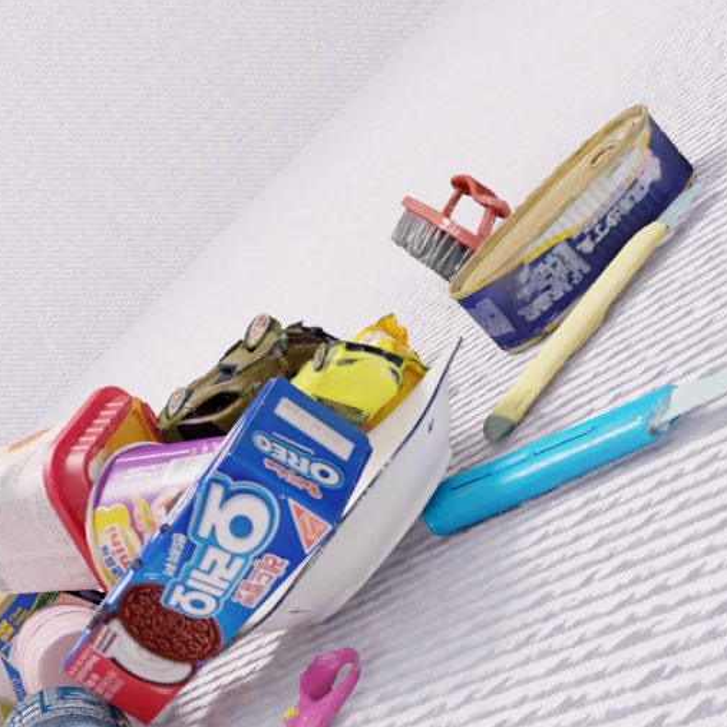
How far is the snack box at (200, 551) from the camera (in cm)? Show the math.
Edges: (334, 412), (114, 705)
Actual size across the view ≈ 17.1 cm
Size in pixels = √((334 - 114)² + (705 - 412)²) = 366 px
Focal length ≈ 1320 px
Distance = focal length × actual size / size in pixels = 1320 × 17.1 / 366 = 61.7 cm
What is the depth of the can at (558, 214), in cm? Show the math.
Edges: (476, 324), (666, 134)
Actual size across the view ≈ 15.0 cm
Size in pixels = √((666 - 476)² + (324 - 134)²) = 269 px
Distance = focal length × actual size / size in pixels = 1320 × 15.0 / 269 = 73.6 cm
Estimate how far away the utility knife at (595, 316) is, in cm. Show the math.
Edges: (696, 176), (488, 441)
Actual size across the view ≈ 17.1 cm
Size in pixels = √((696 - 488)² + (441 - 176)²) = 337 px
Distance = focal length × actual size / size in pixels = 1320 × 17.1 / 337 = 67.0 cm
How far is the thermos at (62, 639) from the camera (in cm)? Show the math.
Edges: (39, 610), (145, 724)
Actual size across the view ≈ 9.4 cm
Size in pixels = √((145 - 39)² + (724 - 610)²) = 156 px
Distance = focal length × actual size / size in pixels = 1320 × 9.4 / 156 = 79.5 cm
